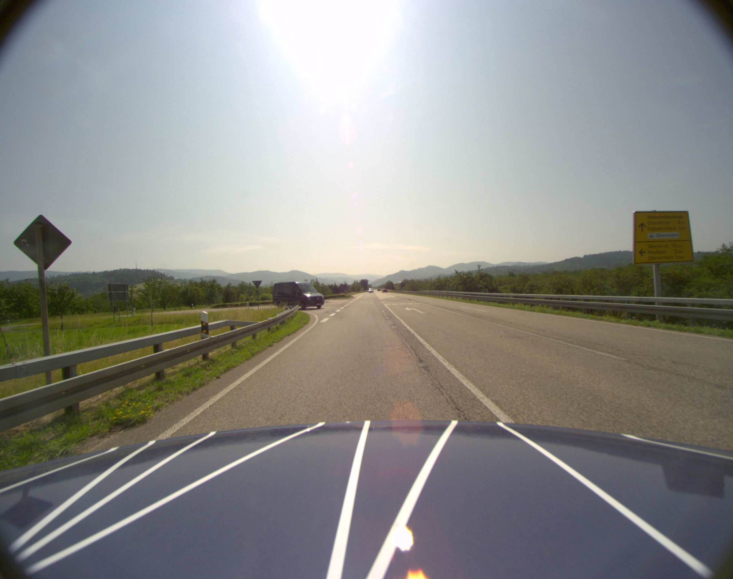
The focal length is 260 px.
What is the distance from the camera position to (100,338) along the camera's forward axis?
15308 millimetres

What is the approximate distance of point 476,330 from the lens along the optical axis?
9.26 meters

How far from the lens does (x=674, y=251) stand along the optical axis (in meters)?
9.83

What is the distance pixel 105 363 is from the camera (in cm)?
362

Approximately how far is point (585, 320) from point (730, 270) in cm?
2874

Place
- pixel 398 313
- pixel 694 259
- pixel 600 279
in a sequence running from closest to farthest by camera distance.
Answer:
1. pixel 694 259
2. pixel 398 313
3. pixel 600 279

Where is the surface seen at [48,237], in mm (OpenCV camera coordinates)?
(-4637, -797, 3738)

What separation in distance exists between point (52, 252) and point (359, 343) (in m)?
6.35

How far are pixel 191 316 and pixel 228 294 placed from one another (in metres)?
39.8

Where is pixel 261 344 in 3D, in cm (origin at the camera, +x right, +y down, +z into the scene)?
(-331, 163, 800)

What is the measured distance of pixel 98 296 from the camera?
5012 centimetres

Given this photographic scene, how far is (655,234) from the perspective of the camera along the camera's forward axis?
977 cm

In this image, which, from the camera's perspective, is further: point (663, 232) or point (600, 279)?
point (600, 279)

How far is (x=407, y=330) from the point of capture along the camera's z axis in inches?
385

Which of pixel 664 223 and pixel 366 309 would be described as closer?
pixel 664 223

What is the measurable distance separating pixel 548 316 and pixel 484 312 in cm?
315

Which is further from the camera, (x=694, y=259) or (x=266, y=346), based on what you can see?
(x=694, y=259)

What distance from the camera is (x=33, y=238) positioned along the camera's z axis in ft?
12.1

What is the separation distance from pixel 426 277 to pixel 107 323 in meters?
69.2

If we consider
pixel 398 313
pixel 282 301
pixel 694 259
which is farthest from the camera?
pixel 282 301

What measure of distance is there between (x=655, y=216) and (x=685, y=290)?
2052cm

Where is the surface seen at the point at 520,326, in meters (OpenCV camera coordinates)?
(5.82, 1.28, 9.79)

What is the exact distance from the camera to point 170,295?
172 ft
